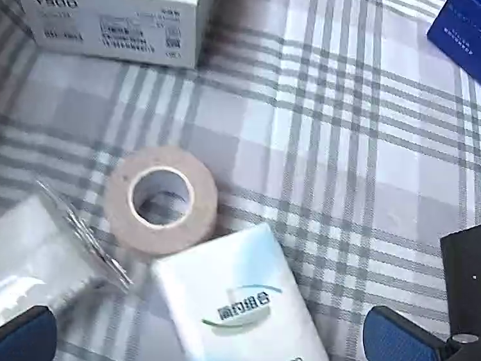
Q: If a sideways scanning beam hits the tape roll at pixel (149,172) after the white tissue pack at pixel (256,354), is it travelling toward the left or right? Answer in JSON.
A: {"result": "left"}
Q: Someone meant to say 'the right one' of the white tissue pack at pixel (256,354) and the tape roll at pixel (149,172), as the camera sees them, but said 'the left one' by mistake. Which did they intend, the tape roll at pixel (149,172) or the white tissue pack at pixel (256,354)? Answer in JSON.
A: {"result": "the white tissue pack"}
